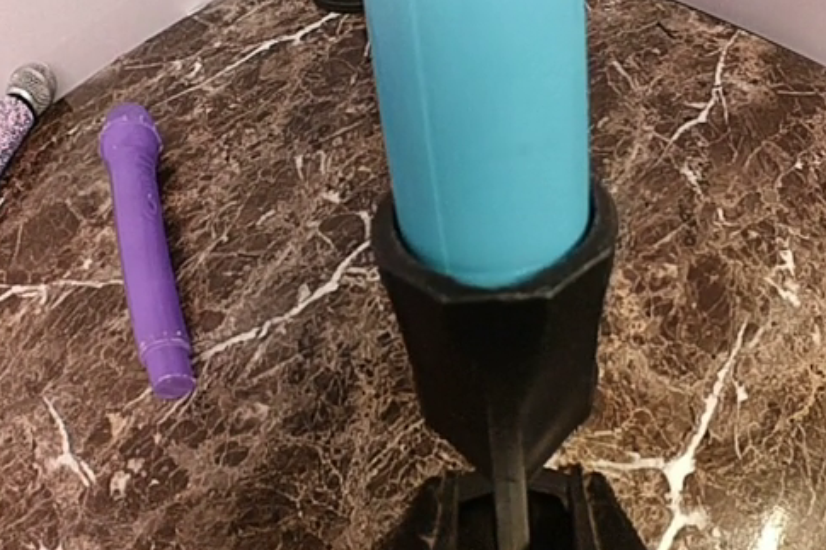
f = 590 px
Question: The small stand at (503, 358) — depth, in cm?
Answer: 8.0

Question: How far should the hand move laterally to line up with the small stand at (503, 358), in cm? Use signs: + is right.
Answer: -0.2

